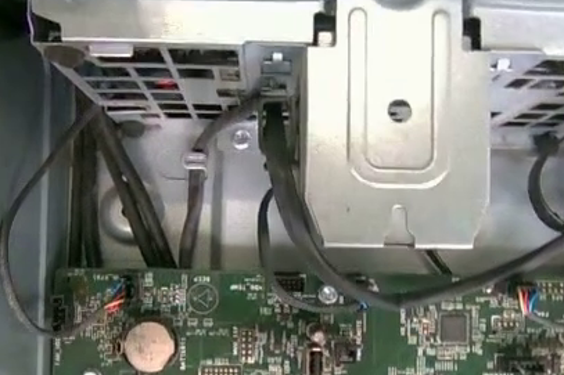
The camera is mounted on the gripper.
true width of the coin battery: 20 millimeters
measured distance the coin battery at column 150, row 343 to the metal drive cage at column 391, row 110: 129 millimeters
